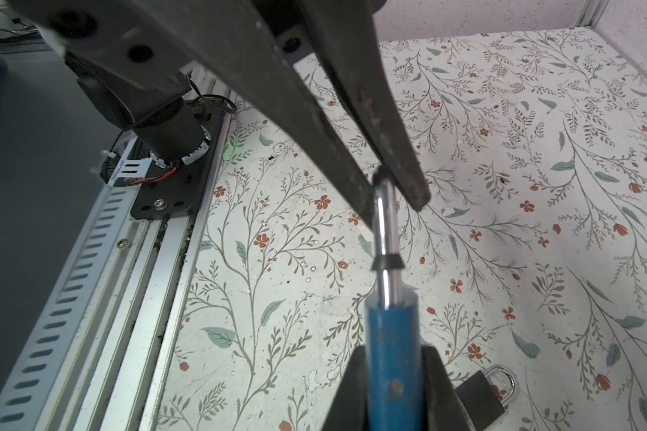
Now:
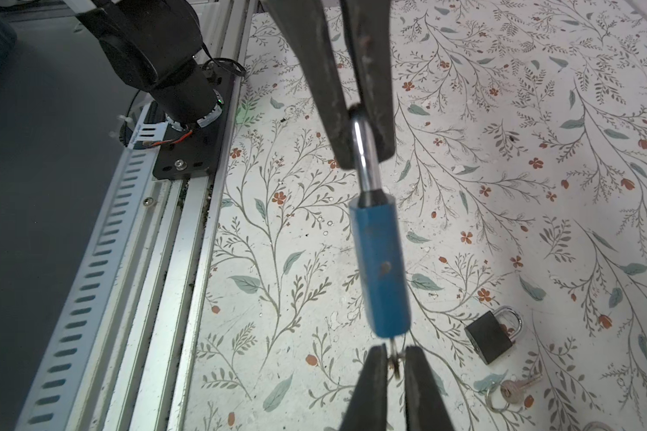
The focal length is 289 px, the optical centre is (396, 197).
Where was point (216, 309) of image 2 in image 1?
[184, 366]
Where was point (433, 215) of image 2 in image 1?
[422, 261]
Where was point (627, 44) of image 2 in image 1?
[614, 87]
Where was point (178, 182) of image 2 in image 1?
[157, 222]
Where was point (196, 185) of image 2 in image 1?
[176, 226]
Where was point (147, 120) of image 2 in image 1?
[131, 155]
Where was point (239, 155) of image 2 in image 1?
[223, 194]
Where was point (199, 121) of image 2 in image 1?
[184, 158]
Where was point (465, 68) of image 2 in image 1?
[456, 108]
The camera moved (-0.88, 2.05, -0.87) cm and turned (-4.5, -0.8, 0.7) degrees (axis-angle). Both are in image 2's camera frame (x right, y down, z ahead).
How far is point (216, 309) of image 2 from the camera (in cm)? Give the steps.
Same point in image 1: (184, 366)
Lens distortion: small, but non-square pixels can throw off triangulation
Depth by eye ≈ 27.3 cm
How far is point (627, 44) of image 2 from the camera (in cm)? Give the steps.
Same point in image 1: (614, 87)
Lens distortion: small, but non-square pixels can throw off triangulation
Depth by eye ≈ 48.3 cm
